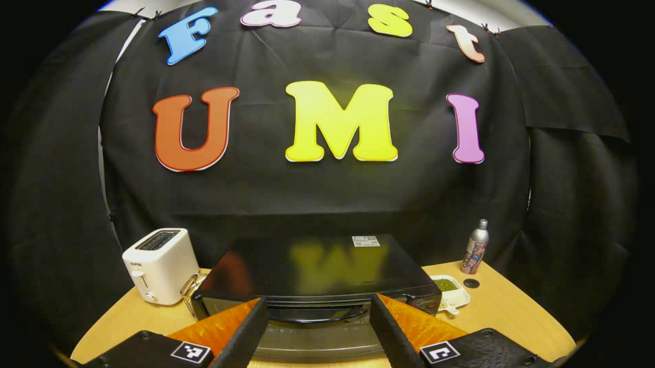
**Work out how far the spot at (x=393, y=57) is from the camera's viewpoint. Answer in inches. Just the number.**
24.5

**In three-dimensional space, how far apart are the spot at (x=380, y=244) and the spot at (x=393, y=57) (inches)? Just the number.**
27.5

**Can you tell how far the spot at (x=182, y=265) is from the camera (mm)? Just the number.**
414

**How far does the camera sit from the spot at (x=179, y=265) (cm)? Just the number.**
39.9

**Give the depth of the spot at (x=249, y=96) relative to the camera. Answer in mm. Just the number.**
572

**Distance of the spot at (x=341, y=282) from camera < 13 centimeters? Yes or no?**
no

